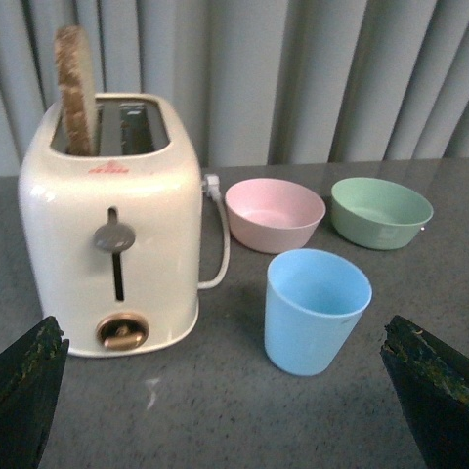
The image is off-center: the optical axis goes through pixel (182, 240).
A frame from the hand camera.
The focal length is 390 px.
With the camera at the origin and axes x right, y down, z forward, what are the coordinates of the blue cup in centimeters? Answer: 11.3, 4.8, 32.6
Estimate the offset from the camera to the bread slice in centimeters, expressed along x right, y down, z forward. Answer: -7.5, -12.6, 26.6
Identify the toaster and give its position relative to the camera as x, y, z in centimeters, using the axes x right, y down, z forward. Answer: -4.3, -1.4, 23.7
